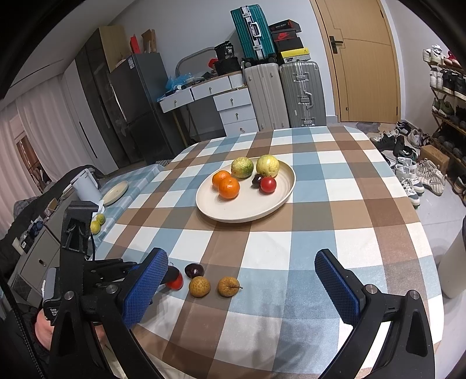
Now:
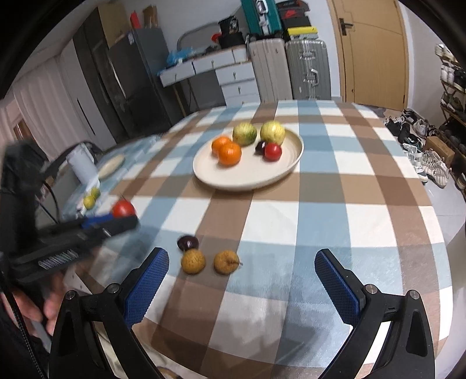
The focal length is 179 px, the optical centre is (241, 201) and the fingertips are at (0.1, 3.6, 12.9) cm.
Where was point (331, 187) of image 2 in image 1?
[321, 215]
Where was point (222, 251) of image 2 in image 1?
[225, 277]
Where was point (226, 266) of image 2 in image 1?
[228, 290]
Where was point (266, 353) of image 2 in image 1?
[265, 363]
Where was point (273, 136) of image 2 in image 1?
[267, 169]
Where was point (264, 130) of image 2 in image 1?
[260, 164]
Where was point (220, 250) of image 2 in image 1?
[223, 277]
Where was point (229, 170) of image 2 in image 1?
[229, 203]
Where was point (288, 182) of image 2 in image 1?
[282, 213]
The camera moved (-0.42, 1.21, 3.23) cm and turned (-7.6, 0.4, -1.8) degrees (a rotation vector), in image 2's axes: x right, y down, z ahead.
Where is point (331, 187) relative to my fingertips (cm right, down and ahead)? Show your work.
Same point in image 1: (321, 215)
Lens distortion: too large to triangulate
Estimated depth ≈ 24.6 cm
Right of the camera ≈ 13.6 cm
Down from the camera ≈ -2.0 cm
Offset = (right, down, depth) − fingertips = (13.6, -2.0, 24.6) − (0.1, 3.6, 12.9) = (13.5, -5.6, 11.7) cm
If I closed now, would that point be between the fingertips? no
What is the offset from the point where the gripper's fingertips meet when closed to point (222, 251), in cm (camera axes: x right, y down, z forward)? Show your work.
Same point in image 1: (225, 277)
Lens distortion: small
With the camera's turn undone = (225, 277) rotated by (7.6, -0.4, 1.8) degrees = (223, 250)
Disparity in x = 223 − 222 = 1 px, too small to triangulate
Estimated depth ≈ 19.6 cm
Right of the camera ≈ -2.1 cm
Down from the camera ≈ 5.7 cm
Offset = (right, down, depth) − fingertips = (-2.1, 5.7, 19.6) − (0.1, 3.6, 12.9) = (-2.2, 2.1, 6.7) cm
If I closed now, would that point be between the fingertips? no
